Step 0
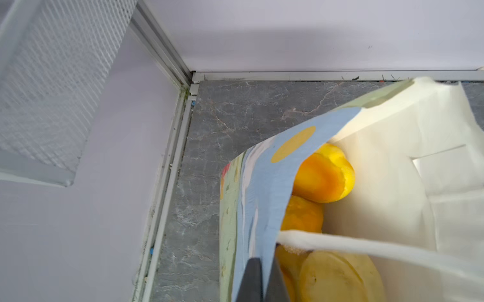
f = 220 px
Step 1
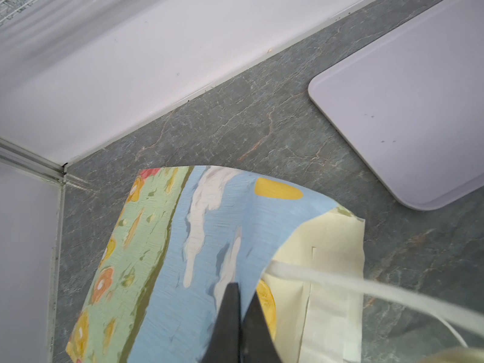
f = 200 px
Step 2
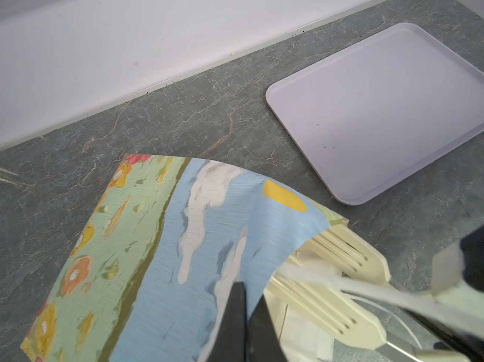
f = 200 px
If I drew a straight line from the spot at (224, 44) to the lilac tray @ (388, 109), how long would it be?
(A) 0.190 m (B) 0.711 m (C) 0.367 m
C

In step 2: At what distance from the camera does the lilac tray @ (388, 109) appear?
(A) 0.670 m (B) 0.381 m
B

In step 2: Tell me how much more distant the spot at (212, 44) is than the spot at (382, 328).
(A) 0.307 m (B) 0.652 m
A

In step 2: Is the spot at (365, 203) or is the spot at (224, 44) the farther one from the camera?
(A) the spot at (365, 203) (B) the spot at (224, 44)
B

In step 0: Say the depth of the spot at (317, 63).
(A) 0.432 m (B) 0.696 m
A

